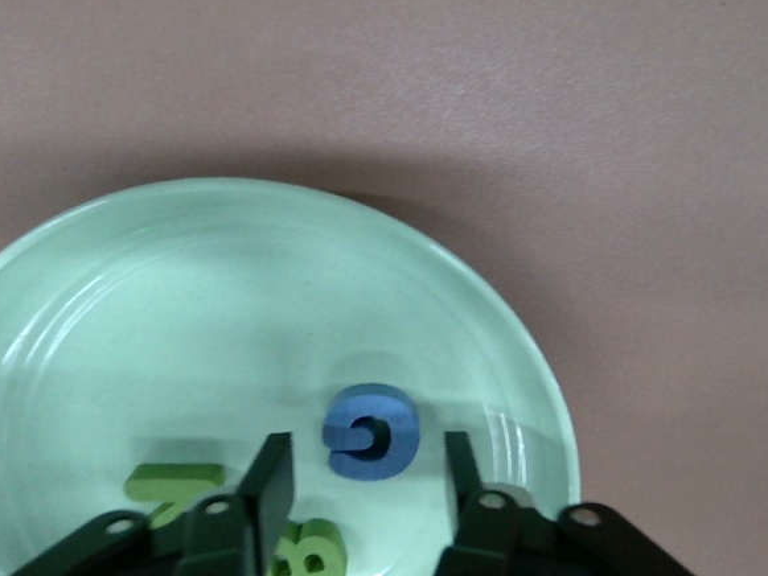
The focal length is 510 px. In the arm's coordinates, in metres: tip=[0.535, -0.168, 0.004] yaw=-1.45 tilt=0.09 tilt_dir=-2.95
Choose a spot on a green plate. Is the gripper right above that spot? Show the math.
Green plate: pixel (176, 321)
Going straight down, the gripper lands at: (367, 457)
Offset right in the image ~ -0.059 m
Offset up in the image ~ 0.044 m
Image right, in the arm's axes = (cos(yaw), sin(yaw)) = (cos(-1.45), sin(-1.45)) = (0.121, -0.993)
Image up, in the arm's axes = (-sin(yaw), cos(yaw)) = (0.993, 0.121)
Move = offset right * image right + offset up * image up = -0.059 * (0.121, -0.993) + 0.044 * (0.993, 0.121) = (0.037, 0.064) m
New position = tip + move = (0.535, -0.168) + (0.037, 0.064) = (0.572, -0.104) m
Distance to move = sqrt(0.037**2 + 0.064**2) = 0.074 m
Lined up (within 0.02 m)? 0.074 >= 0.02, so no
